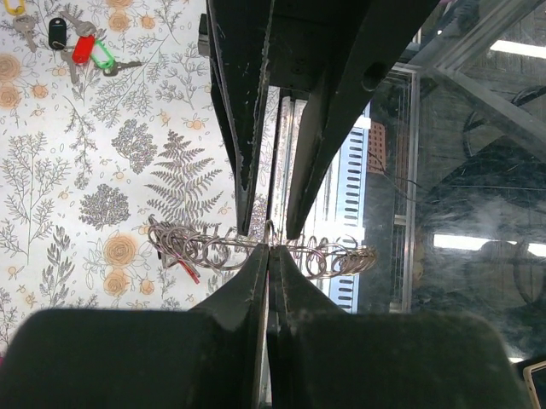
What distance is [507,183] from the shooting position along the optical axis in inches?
19.74

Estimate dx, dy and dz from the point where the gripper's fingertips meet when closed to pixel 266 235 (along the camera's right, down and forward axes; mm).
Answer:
(-7, 17, 294)

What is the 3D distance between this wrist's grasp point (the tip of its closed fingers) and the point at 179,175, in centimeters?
32.3

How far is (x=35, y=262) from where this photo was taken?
1.327 ft

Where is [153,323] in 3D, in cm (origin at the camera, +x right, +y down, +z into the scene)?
(-1.2, 1.1, 3.3)

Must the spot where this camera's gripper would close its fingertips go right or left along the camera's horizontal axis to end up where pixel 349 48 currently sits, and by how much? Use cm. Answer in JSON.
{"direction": "right", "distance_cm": 2.8}

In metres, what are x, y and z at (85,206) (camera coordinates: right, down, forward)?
(-0.242, -0.003, 0.421)

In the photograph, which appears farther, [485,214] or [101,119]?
[485,214]

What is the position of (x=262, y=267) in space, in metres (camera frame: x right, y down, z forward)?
(-0.004, 0.019, 0.109)

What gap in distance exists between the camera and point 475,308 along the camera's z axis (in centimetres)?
46.5

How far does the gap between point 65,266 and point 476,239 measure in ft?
1.84

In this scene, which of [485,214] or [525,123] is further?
[525,123]

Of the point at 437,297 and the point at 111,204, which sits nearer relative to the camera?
the point at 111,204

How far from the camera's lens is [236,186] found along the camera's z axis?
0.458ft

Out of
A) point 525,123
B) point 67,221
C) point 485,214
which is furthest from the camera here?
point 525,123

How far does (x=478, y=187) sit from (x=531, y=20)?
315 millimetres

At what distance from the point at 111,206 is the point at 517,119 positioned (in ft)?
2.03

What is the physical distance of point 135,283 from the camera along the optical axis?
0.42 metres

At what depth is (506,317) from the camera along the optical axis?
18.47 inches

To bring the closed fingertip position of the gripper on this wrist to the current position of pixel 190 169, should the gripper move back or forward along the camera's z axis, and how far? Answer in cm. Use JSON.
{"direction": "forward", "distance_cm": 29.5}

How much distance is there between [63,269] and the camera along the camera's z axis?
0.41 meters

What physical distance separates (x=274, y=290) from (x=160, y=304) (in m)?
0.37

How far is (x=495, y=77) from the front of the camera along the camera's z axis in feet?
1.73

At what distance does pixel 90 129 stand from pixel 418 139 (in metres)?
0.46

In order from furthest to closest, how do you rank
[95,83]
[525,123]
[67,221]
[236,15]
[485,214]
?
[525,123] → [485,214] → [95,83] → [67,221] → [236,15]

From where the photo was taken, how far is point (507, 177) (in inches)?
19.80

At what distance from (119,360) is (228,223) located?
0.41 m
